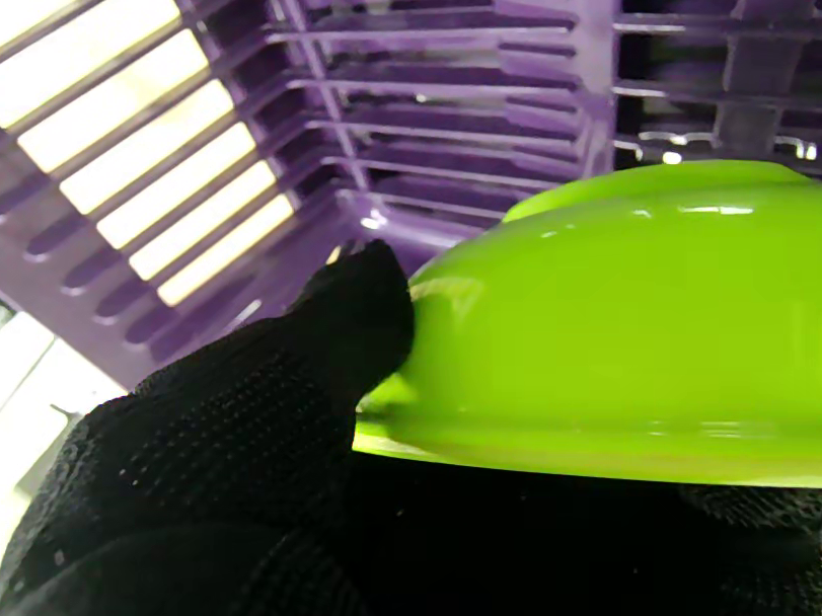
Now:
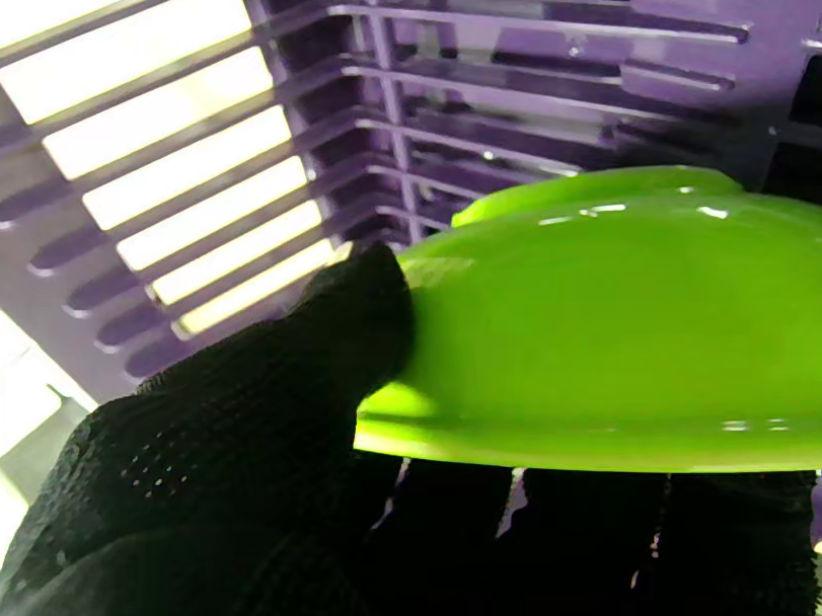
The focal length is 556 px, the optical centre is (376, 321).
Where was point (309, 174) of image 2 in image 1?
[256, 138]
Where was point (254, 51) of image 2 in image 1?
[185, 34]
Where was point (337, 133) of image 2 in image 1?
[272, 96]
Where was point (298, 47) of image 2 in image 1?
[224, 25]
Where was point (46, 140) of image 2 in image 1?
[20, 140]
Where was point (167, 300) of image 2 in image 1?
[149, 271]
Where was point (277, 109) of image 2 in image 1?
[215, 83]
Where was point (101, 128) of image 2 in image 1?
[65, 123]
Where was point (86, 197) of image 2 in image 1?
[63, 186]
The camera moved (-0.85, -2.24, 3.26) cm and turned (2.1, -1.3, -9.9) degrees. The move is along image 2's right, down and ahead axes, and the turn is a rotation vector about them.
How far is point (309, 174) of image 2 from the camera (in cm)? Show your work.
Match in image 1: (256, 138)
Lens distortion: small
With the camera's turn undone = (256, 138) rotated by (-2.1, 1.3, 9.9) degrees = (301, 144)
Shift in y = 144 − 174 = -30 px
Pixels from centre = 144 − 321 = -177 px
Depth = (focal length × move down − pixels from centre × move ahead) / shift = (556 × (-2.24) − (-177) × 3.26) / (-30) = (-1245.44 − (-577.02)) / (-30) = -668.42 / (-30) = 22.3 cm
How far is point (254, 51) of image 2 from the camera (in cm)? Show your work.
Match in image 1: (185, 34)
Lens distortion: small
With the camera's turn undone = (185, 34) rotated by (-2.1, 1.3, 9.9) degrees = (251, 34)
Shift in y = 34 − 51 = -17 px
Pixels from centre = 34 − 321 = -287 px
Depth = (focal length × move down − pixels from centre × move ahead) / shift = (556 × (-2.24) − (-287) × 3.26) / (-17) = (-1245.44 − (-935.62)) / (-17) = -309.82 / (-17) = 18.2 cm
